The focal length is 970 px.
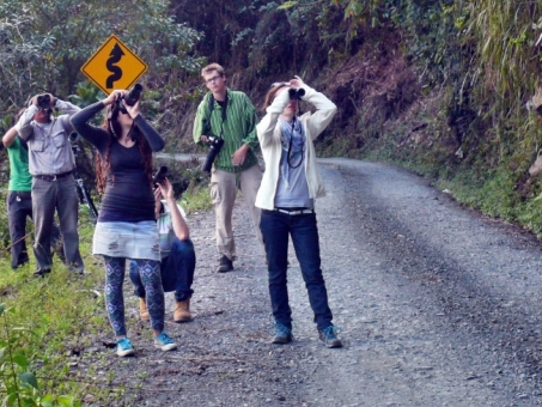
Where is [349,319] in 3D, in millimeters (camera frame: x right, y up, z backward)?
(646, -944, -7995)

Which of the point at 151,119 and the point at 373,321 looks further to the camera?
the point at 151,119

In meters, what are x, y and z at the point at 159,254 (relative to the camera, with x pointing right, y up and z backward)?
(-0.83, -0.38, -7.20)

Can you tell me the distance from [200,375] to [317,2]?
881 inches

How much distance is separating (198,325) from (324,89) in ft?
81.3

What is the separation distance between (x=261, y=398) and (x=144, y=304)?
7.79 feet

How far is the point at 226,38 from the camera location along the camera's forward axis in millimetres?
35732

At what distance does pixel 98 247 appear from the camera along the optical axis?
23.0 ft

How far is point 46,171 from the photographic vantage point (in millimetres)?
9657

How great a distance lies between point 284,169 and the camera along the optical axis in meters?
7.12

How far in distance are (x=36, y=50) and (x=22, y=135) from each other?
901cm

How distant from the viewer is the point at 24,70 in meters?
18.1

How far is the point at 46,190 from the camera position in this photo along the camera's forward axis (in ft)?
31.8

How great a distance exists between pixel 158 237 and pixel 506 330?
2.78 meters

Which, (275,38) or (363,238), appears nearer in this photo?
(363,238)

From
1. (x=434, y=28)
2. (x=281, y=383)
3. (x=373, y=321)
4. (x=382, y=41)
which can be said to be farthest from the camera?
(x=382, y=41)

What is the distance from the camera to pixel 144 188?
23.1 ft

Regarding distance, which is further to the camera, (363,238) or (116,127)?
(363,238)

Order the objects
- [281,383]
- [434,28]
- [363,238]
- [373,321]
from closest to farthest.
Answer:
[281,383] < [373,321] < [363,238] < [434,28]

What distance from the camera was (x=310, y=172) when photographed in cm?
715

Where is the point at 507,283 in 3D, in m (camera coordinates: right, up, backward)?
(2.28, -0.76, -9.39)

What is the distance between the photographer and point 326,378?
6.44m

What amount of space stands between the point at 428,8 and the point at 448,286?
10.3 metres
